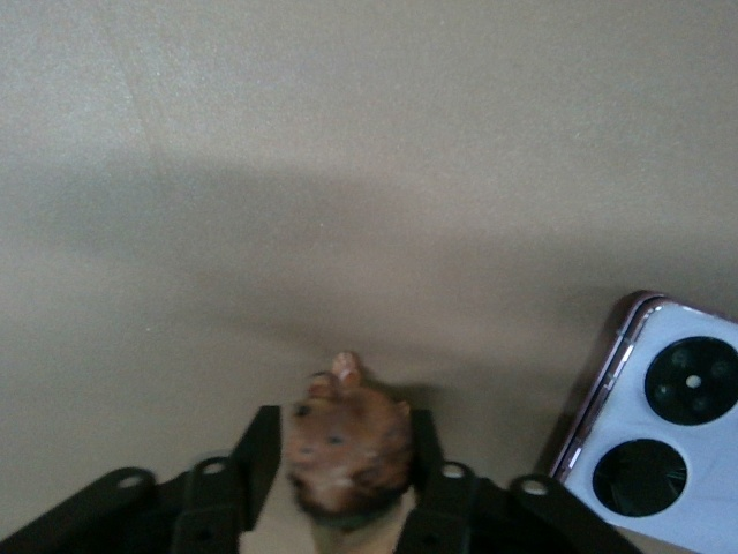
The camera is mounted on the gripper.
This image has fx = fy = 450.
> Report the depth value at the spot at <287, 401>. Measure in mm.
Approximately 177 mm
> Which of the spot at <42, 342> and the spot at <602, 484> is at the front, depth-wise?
The spot at <602, 484>
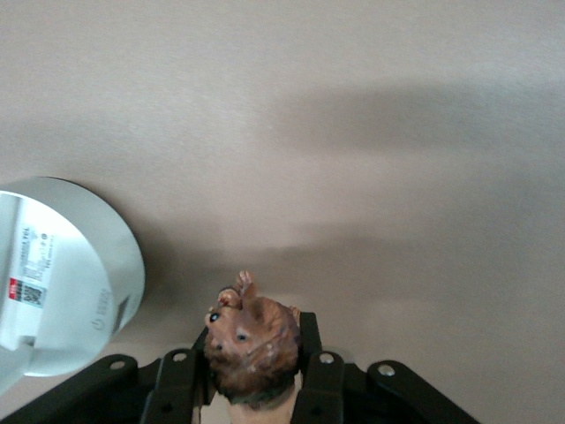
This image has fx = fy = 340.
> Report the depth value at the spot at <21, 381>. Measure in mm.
Approximately 259 mm
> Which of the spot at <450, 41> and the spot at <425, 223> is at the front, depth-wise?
The spot at <450, 41>
